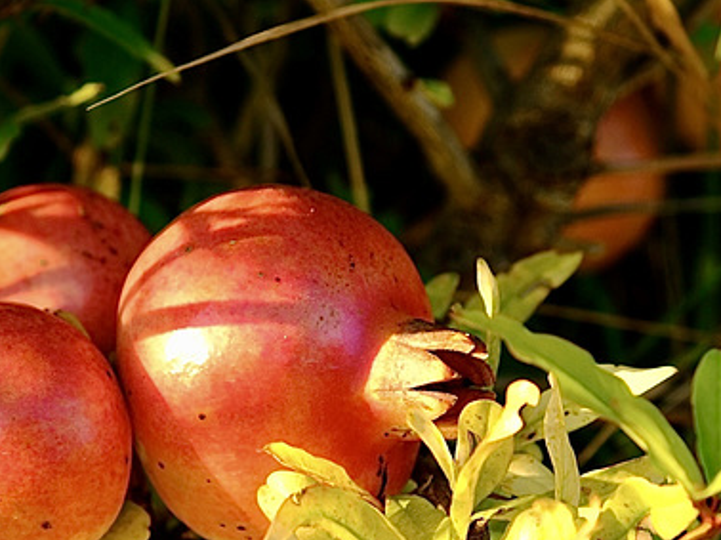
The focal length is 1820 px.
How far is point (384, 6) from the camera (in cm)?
58.4
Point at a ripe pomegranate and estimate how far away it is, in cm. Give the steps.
Location: (281, 353)
Edge pixels: (128, 403), (426, 304)
Size in pixels = √((426 - 128)² + (403 - 304)²) = 314 px
Actual size ≈ 7.3 cm
Distance = focal length × actual size / size in pixels = 1820 × 7.3 / 314 = 42.3 cm
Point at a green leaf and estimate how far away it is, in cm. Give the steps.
Location: (599, 394)
Edge pixels: (466, 311), (702, 479)
Size in pixels = √((702 - 466)² + (479 - 311)²) = 290 px
Actual size ≈ 5.9 cm
Distance = focal length × actual size / size in pixels = 1820 × 5.9 / 290 = 37.0 cm
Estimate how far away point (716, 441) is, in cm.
37.0
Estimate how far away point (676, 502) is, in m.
0.37
